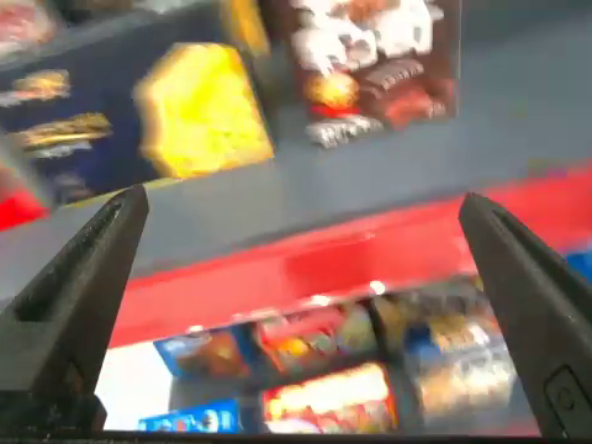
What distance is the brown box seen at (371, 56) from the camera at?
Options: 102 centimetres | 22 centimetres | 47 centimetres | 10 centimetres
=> 22 centimetres
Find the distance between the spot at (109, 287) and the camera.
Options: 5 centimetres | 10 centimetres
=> 10 centimetres
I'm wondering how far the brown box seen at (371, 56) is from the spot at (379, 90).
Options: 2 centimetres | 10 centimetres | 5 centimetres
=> 2 centimetres
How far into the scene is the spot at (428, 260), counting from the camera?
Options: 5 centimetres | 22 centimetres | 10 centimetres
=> 22 centimetres
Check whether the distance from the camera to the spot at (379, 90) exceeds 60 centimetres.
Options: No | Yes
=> No
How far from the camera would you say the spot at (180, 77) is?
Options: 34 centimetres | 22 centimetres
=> 22 centimetres
